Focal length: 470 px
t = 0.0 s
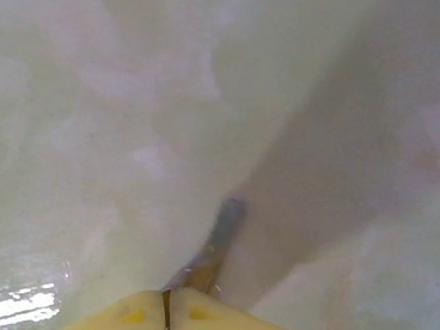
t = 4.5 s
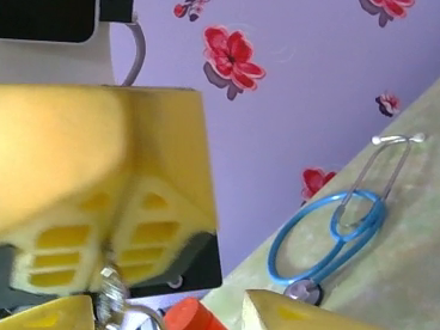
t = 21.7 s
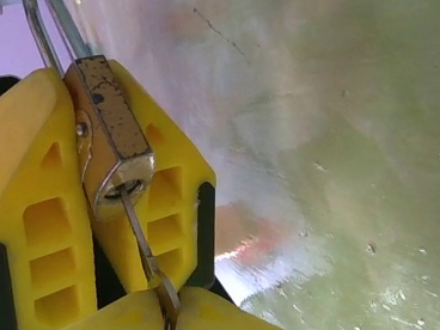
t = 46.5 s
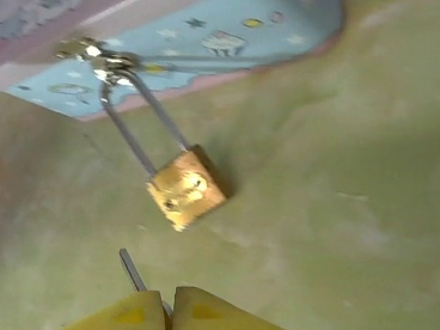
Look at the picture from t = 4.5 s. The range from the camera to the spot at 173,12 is 27.2 inches.
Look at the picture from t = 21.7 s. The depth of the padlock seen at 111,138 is 3.4 inches.
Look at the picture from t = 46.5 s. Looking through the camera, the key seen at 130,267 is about 8.7 inches away.
